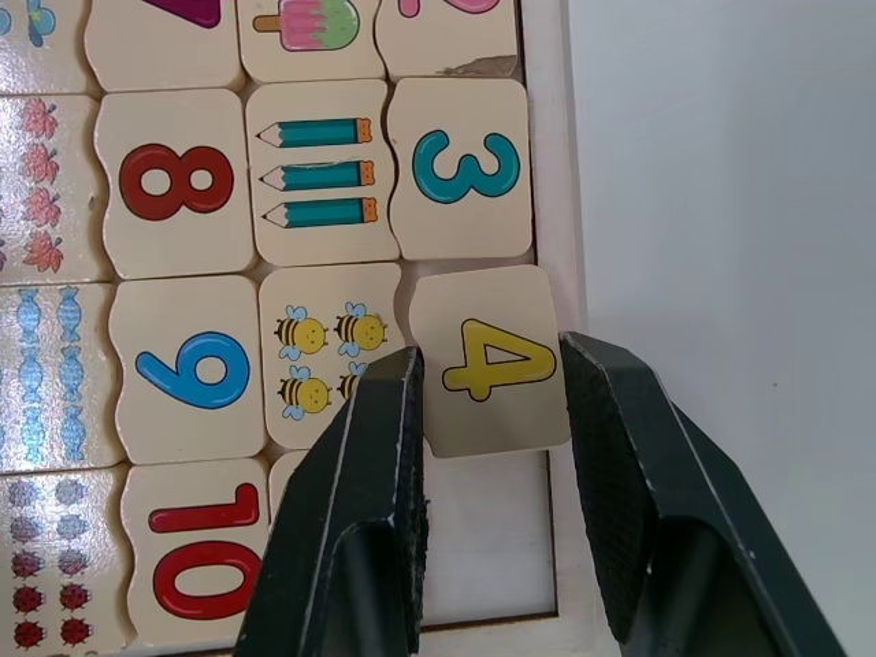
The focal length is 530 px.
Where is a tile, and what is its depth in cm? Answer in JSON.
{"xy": [320, 156], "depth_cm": 10.3}
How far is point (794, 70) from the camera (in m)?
0.11
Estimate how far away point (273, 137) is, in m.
0.10
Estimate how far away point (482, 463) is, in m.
0.11
